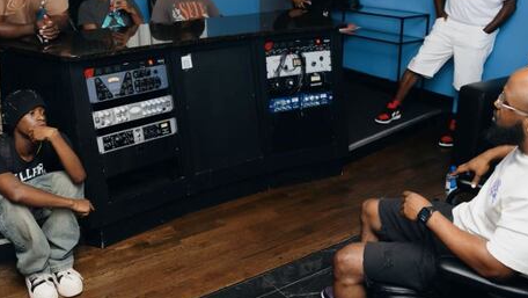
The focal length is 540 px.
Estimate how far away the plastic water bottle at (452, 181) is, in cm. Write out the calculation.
Edges: (451, 165), (449, 196)
Actual size ≈ 13.6 cm
Size in pixels = √((451 - 449)² + (196 - 165)²) = 31 px
Depth = focal length × actual size / size in pixels = 540 × 13.6 / 31 = 236.9 cm
